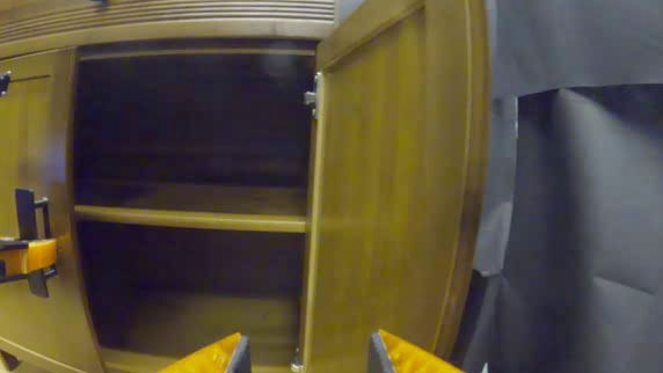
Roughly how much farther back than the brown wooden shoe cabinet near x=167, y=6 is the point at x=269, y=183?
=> 14.2 inches
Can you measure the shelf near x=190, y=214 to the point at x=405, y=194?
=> 12.4 inches
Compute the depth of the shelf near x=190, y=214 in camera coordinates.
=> 16.4 inches
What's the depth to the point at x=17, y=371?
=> 17.0 inches
